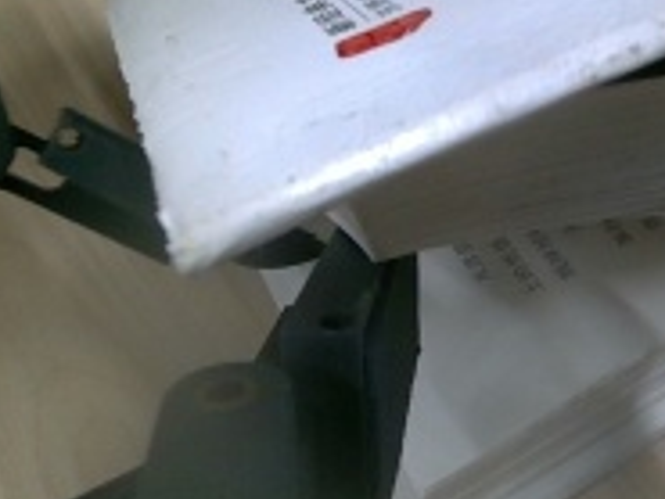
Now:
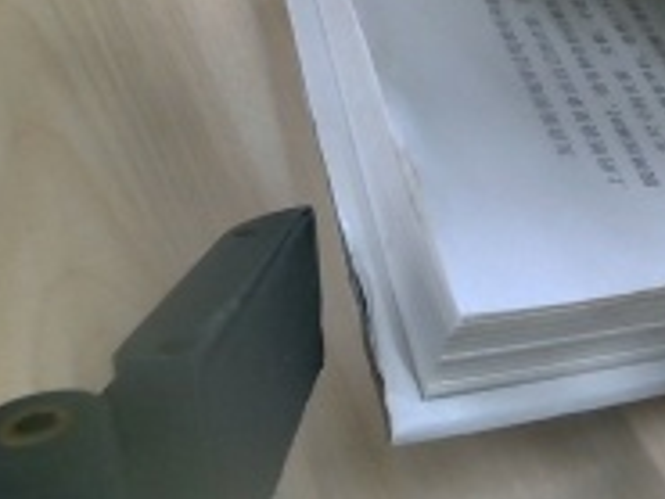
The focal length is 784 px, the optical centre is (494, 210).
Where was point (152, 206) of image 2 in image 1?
[117, 288]
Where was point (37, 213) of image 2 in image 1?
[16, 322]
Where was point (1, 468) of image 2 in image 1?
on the gripper
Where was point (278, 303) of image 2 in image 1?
on the gripper
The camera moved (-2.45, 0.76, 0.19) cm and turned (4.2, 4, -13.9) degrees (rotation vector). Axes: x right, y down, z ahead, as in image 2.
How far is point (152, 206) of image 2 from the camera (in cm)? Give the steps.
Same point in image 1: (117, 288)
Lens distortion: small
Corrected for the turn = (117, 288) rotated by (-4.2, -4, 13.9) degrees = (30, 246)
Parallax in x = 30 - 152 = -122 px
Pixels from centre = 30 - 494 = -464 px
Depth = (focal length × move right - pixels from centre × move ahead) / parallax = (784 × (-2.45) - (-464) × 0.19) / (-122) = (-1920.8 - (-88.16)) / (-122) = -1832.64 / (-122) = 15.0 cm
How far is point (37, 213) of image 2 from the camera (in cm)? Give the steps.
Same point in image 1: (16, 322)
Lens distortion: small
Corrected for the turn = (16, 322) rotated by (-4.2, -4, 13.9) degrees = (-87, 255)
Parallax in x = -87 - 37 = -124 px
Pixels from centre = -87 - 494 = -581 px
Depth = (focal length × move right - pixels from centre × move ahead) / parallax = (784 × (-2.45) - (-581) × 0.19) / (-124) = (-1920.8 - (-110.39)) / (-124) = -1810.41 / (-124) = 14.6 cm
